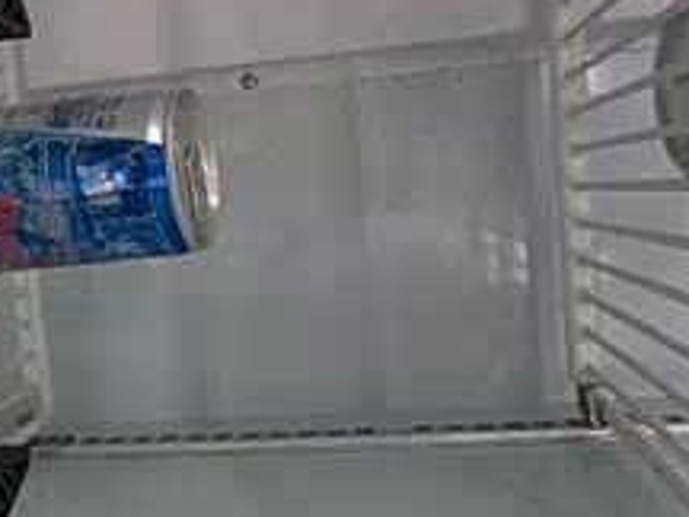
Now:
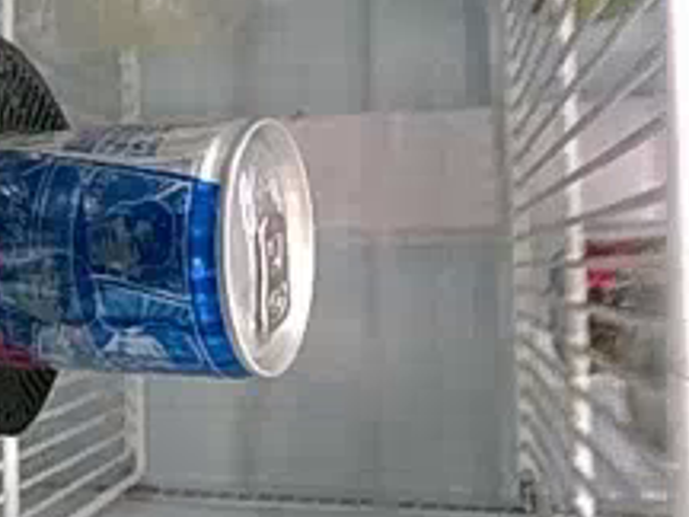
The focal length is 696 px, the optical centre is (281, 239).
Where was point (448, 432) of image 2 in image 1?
[465, 328]
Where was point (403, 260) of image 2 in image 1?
[392, 94]
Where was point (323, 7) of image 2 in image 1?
out of view
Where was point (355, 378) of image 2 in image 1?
[334, 264]
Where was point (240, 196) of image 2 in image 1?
moved
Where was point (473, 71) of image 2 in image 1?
out of view
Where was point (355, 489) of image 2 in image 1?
[343, 415]
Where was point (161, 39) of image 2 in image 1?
out of view
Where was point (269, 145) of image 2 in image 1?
moved
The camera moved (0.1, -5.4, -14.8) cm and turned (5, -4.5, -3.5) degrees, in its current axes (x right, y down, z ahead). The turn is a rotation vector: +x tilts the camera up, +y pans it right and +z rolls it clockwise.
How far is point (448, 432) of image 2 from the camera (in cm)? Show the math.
Same point in image 1: (465, 328)
Lens distortion: small
Without the rotation = (465, 328) rotated by (-5, 4.5, 3.5) degrees = (520, 407)
Disparity in x = 520 - 448 = 72 px
Pixels from centre = 520 - 281 = 239 px
Depth = (focal length * move right - pixels from centre * move ahead) / disparity = (696 * 0.1 - 239 * (-14.8)) / 72 = (69.6 - (-3537.2)) / 72 = 3606.8 / 72 = 50.1 cm
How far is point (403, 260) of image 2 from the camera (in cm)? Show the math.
Same point in image 1: (392, 94)
Lens distortion: small
Without the rotation = (392, 94) rotated by (-5, 4.5, 3.5) degrees = (454, 163)
Disparity in y = 163 - 260 = -97 px
Pixels from centre = 163 - 239 = -76 px
Depth = (focal length * move down - pixels from centre * move ahead) / disparity = (696 * (-5.4) - (-76) * (-14.8)) / (-97) = (-3758.4 - 1124.8) / (-97) = -4883.2 / (-97) = 50.3 cm
